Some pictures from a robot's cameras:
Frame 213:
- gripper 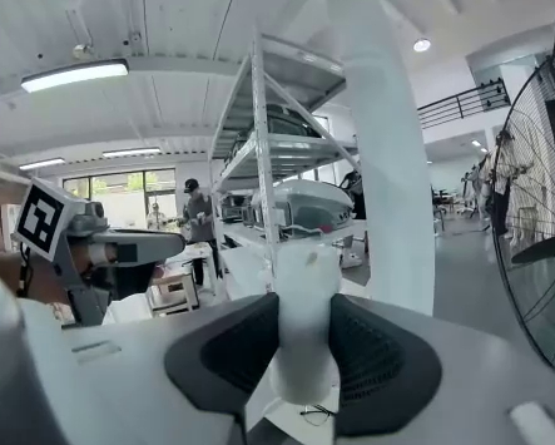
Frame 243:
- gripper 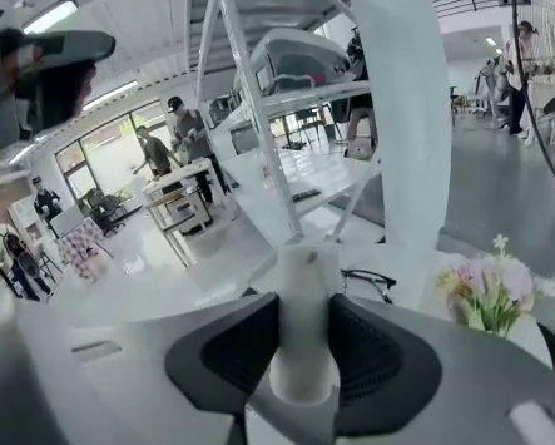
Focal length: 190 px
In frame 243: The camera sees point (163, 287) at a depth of 5.7 feet.
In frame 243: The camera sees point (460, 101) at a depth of 8.7 feet.
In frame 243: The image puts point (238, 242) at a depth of 6.2 feet.
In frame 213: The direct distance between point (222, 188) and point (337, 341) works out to 6.5 feet.
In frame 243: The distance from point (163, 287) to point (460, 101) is 21.2 feet.
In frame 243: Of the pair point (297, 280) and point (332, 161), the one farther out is point (332, 161).
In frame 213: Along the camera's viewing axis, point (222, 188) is 6.3 feet out.
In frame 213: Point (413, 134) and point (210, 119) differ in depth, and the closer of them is point (413, 134).
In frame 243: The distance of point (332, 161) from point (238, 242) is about 4.0 feet.
